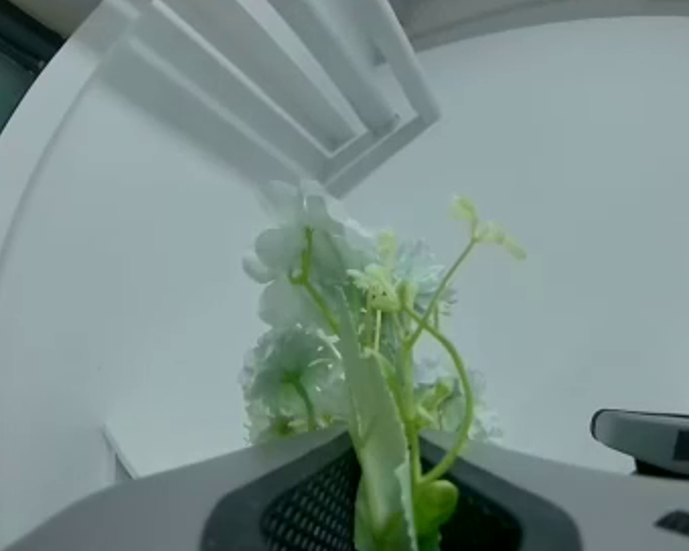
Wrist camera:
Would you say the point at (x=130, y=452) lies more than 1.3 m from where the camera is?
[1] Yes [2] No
2

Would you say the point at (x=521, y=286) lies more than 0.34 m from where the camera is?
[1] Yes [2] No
1

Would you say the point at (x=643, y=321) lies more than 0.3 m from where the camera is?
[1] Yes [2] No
1

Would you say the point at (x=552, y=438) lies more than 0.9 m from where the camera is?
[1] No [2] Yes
1

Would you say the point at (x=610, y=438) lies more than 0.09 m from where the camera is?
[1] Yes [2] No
1

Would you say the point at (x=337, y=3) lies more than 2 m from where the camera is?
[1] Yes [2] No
2

